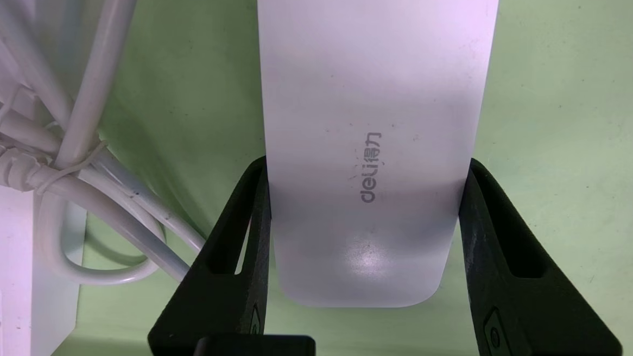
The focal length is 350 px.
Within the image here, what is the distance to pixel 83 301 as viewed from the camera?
0.580 feet

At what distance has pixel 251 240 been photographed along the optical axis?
0.303 feet

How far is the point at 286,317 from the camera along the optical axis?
0.175 meters

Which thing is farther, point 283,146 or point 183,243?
point 183,243

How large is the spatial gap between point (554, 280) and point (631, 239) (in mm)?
107

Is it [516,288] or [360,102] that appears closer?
[516,288]

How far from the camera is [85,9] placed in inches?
4.42

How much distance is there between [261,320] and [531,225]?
118 millimetres

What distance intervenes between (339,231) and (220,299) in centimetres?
5.4

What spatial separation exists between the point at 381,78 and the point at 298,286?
82mm

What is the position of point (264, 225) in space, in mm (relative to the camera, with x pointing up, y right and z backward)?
(-14, -15, -104)

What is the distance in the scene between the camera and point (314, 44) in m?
0.095

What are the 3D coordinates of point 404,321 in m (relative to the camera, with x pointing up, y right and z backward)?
(-0.071, 0.044, -0.172)

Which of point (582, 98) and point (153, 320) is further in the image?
point (153, 320)

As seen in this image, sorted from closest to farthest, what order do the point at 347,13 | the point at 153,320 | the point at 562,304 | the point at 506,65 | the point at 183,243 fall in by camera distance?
the point at 562,304, the point at 347,13, the point at 506,65, the point at 183,243, the point at 153,320

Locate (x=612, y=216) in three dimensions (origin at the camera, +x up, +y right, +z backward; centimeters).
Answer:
(-1.6, 12.3, -14.0)

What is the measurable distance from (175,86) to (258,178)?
1.80 inches

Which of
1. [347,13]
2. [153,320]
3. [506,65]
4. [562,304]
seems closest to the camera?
[562,304]

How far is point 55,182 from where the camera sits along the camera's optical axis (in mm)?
100

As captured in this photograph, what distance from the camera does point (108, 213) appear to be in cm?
10.5

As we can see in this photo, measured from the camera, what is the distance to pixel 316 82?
0.099 meters

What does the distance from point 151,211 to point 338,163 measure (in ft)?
0.249

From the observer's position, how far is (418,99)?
0.099 meters
